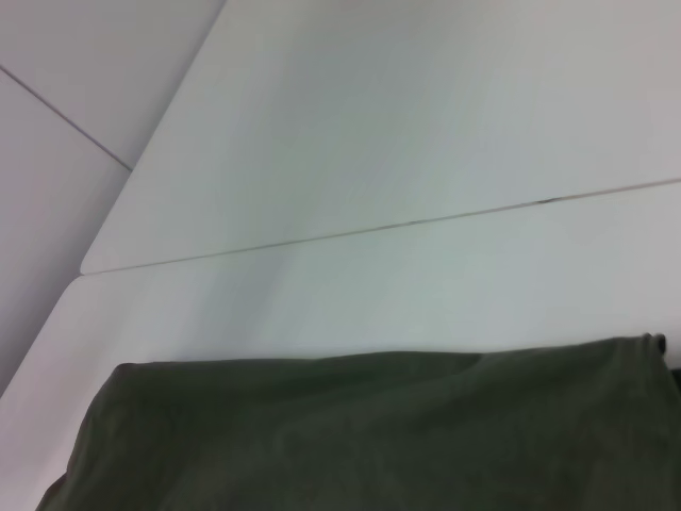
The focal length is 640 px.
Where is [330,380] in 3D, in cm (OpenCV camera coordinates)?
(-1.2, 9.0, 47.4)

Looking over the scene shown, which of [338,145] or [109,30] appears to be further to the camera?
[109,30]

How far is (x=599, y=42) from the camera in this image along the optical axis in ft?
1.688

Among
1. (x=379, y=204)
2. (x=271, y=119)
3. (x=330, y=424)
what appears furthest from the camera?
(x=271, y=119)

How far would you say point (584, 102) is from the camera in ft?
1.584

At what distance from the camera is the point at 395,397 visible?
41.9cm

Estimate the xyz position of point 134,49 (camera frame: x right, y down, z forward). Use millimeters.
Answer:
(-359, -354, 1104)

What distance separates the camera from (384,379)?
43.5 cm

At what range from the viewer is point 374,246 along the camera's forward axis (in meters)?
0.539

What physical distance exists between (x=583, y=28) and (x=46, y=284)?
2.771 ft

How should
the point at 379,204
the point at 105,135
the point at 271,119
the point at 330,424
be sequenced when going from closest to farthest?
the point at 330,424 < the point at 379,204 < the point at 271,119 < the point at 105,135

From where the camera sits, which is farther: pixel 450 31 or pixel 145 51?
pixel 145 51

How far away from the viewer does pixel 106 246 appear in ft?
3.105

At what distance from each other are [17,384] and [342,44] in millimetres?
618

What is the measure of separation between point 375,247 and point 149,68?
0.761 metres

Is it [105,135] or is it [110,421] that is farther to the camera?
[105,135]

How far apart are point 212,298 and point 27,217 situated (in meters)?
0.480

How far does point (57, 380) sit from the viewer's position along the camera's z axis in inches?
31.31

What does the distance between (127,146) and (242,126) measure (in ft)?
1.040

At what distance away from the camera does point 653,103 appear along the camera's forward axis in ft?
1.449

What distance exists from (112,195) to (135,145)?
0.316ft

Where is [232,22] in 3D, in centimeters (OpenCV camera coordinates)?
(-20.2, -42.0, 115.9)

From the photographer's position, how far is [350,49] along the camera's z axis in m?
0.794
